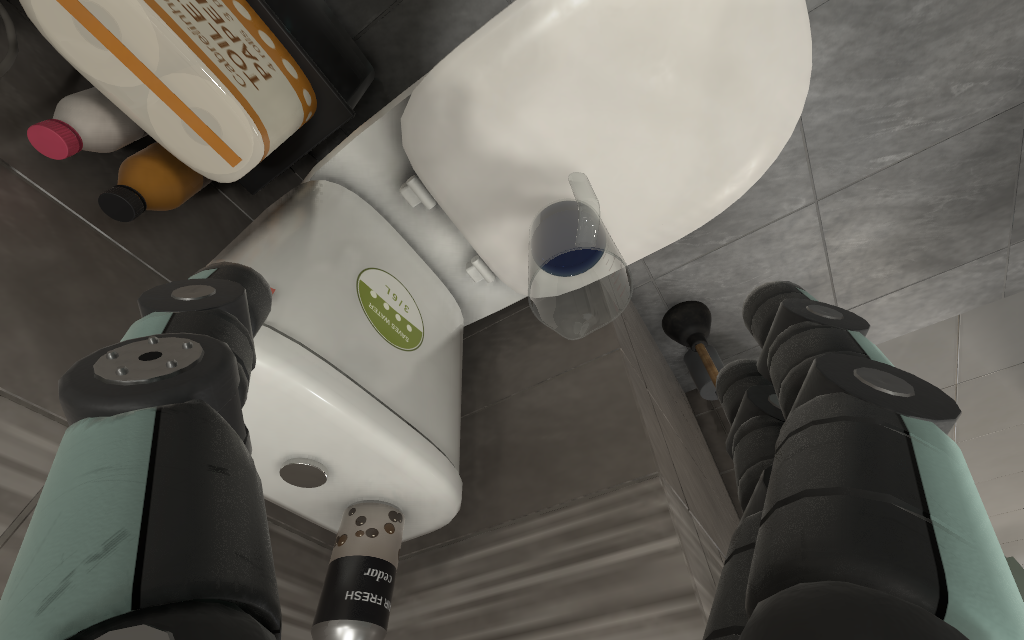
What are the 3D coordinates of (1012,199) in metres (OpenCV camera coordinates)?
(1.193, -0.287, 1.051)

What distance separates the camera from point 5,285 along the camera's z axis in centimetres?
41.0

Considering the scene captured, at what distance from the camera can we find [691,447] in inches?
35.11

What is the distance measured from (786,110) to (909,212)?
0.838 meters

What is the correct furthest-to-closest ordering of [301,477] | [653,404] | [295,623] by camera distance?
[653,404] → [295,623] → [301,477]

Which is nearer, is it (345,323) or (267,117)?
(345,323)

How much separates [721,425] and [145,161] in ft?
4.657

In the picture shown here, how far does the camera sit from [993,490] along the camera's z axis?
1.941 m

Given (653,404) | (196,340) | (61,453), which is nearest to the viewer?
(61,453)

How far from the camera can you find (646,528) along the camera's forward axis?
45.4 cm

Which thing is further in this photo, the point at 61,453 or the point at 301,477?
the point at 301,477

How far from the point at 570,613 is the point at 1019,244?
1.505m

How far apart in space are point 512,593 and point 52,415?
47.7cm

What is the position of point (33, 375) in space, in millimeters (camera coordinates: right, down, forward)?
(-433, 50, 399)

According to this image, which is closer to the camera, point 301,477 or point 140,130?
point 301,477

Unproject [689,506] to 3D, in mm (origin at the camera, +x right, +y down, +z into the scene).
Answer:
(224, 236, 557)

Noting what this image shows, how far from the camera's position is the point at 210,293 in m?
0.120

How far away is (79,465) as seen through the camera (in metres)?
0.063

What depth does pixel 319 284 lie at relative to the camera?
1.430ft

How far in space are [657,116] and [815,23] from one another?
0.578m

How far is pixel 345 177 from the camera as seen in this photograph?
0.599 metres

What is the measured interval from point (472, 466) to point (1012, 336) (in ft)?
5.695

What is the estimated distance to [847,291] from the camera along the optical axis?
1.214 m
